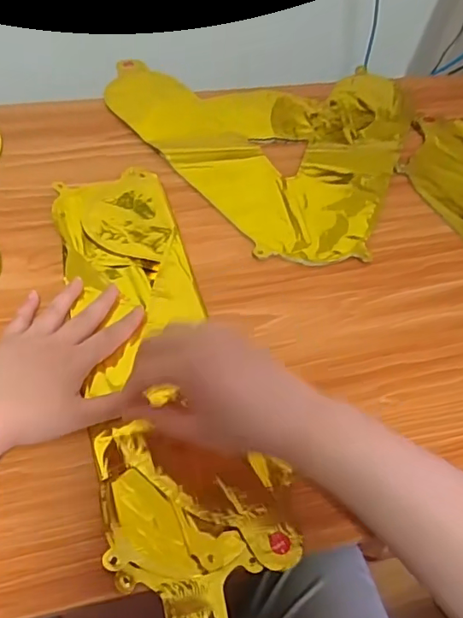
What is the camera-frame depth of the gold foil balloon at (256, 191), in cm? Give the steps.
Edge pixels: (105, 103), (409, 120)
Actual span across the view ~ 37.2 cm
Span in the image = sqrt((409 - 105)**2 + (120 - 103)**2) = 304 px
Focal length ~ 520 px
Depth = focal length * actual span / span in the image = 520 * 37.2 / 304 = 63.6 cm
